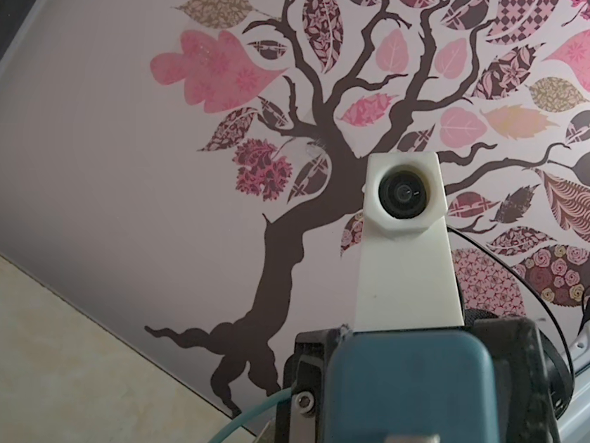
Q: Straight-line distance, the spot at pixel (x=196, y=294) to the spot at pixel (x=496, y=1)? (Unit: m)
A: 0.585 m.
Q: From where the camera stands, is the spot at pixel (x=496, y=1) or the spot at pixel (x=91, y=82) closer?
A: The spot at pixel (x=496, y=1).
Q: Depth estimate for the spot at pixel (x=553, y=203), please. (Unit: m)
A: 0.611 m.
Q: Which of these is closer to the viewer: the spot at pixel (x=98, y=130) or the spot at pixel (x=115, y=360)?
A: The spot at pixel (x=115, y=360).
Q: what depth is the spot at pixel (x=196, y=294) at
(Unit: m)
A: 0.752 m.
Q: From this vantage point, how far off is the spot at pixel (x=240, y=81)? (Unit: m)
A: 0.707 m.
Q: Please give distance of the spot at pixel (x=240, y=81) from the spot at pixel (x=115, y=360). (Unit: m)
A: 0.378 m.
